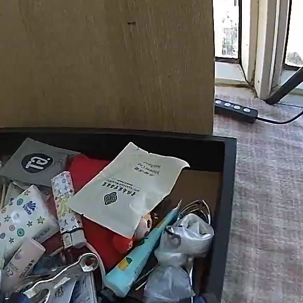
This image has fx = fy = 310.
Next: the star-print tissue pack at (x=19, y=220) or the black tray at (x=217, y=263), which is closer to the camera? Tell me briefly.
the black tray
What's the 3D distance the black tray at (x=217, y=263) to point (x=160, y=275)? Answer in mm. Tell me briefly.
~48 millimetres
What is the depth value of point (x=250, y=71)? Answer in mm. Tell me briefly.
I'd estimate 433 millimetres.
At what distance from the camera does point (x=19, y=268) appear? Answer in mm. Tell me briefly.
The camera is 236 millimetres from point (x=19, y=268).
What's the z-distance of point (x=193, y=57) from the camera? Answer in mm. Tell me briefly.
Roughly 318 millimetres from the viewpoint.
